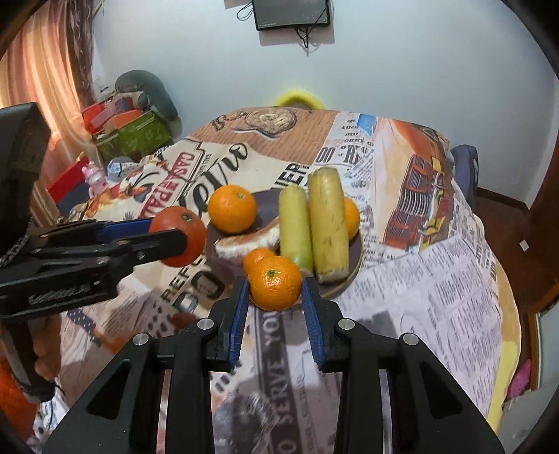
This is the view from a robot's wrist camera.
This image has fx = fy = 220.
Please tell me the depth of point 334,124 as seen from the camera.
475 millimetres

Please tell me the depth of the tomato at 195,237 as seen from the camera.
153 millimetres

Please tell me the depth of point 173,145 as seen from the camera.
436 millimetres

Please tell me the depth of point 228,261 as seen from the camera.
237 millimetres

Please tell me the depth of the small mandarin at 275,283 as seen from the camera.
112 millimetres

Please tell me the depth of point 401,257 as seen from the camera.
231 millimetres

